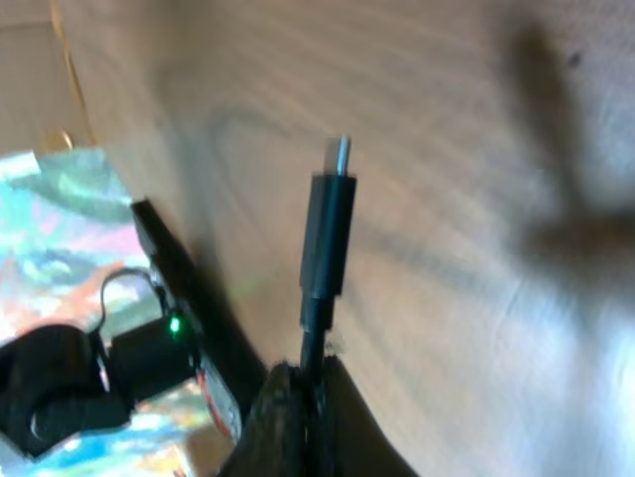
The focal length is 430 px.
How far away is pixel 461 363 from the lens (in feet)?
0.416

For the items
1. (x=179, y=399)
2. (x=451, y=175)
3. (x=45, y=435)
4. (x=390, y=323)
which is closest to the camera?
(x=451, y=175)

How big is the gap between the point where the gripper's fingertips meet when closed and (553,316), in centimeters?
5.9

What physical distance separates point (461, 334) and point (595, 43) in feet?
0.256

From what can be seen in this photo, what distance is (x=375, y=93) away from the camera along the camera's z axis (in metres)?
0.119

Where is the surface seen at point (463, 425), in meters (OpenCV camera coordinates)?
(0.045, 0.058, 0.136)

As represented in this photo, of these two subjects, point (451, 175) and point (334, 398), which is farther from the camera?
point (451, 175)

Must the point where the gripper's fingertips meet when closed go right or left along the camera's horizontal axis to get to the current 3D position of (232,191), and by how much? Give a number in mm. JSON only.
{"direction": "left", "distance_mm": 43}

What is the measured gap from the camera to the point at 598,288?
8.6cm

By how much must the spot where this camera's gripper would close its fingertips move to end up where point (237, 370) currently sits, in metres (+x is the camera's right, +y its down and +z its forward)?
(-0.052, 0.060, 0.210)

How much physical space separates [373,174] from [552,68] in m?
0.059

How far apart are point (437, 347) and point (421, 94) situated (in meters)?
0.075

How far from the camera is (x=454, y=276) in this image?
11.7cm

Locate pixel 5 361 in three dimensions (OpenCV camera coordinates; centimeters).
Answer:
(-21.8, 8.6, 28.8)

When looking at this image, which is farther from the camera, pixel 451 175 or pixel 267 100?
pixel 267 100

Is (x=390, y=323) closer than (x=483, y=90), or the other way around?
(x=483, y=90)

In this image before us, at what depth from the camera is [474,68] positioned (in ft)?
0.301

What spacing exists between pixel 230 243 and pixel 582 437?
0.213 m

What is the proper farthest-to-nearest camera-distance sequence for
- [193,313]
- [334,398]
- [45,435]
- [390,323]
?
[193,313] > [45,435] > [390,323] > [334,398]

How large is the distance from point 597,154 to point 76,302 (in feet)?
3.427

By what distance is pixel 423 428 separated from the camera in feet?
0.508

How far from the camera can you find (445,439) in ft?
0.479

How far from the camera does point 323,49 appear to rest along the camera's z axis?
0.430 feet

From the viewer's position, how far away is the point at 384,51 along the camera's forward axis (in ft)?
0.363

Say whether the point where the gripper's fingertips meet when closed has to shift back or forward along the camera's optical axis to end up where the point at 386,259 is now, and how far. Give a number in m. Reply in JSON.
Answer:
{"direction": "forward", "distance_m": 0.045}

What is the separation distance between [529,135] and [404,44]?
0.039m

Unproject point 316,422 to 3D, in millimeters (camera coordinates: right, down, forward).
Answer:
(0, 29, 68)
